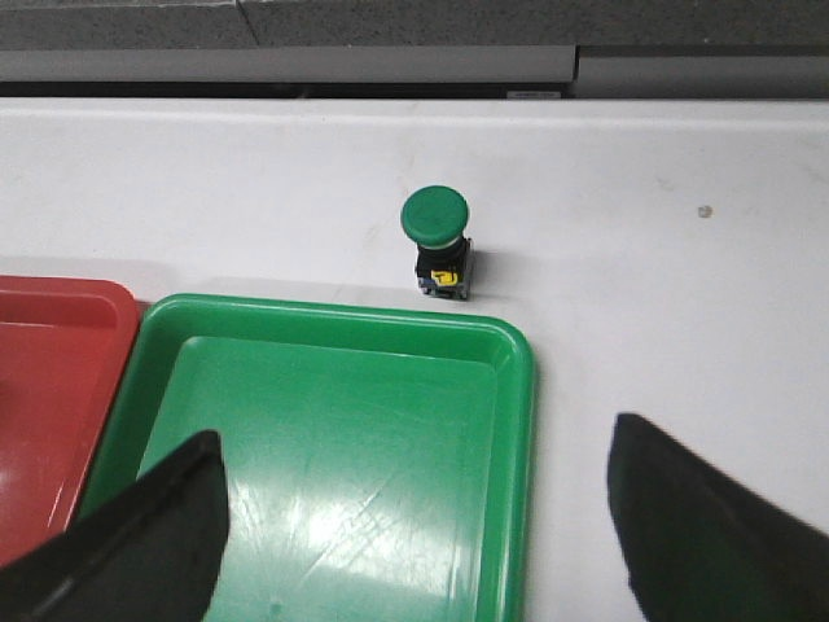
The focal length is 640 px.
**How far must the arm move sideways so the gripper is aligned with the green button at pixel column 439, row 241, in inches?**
right: 0.4 inches

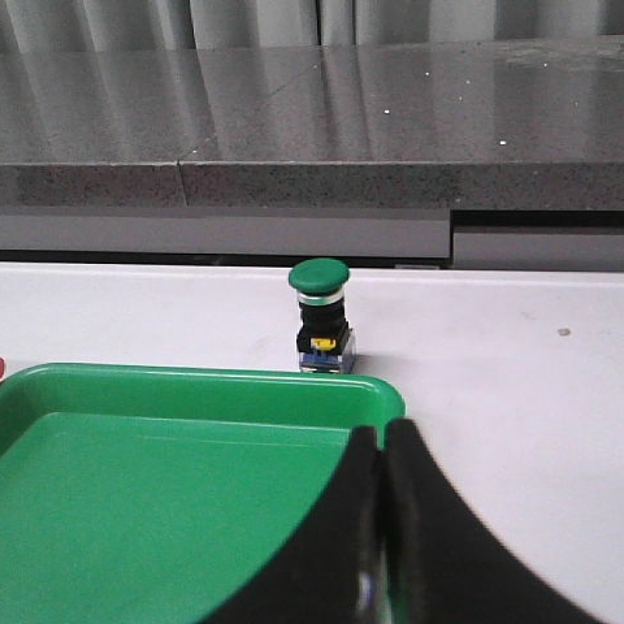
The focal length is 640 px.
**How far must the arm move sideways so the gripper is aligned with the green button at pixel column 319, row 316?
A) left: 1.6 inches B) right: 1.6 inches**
A

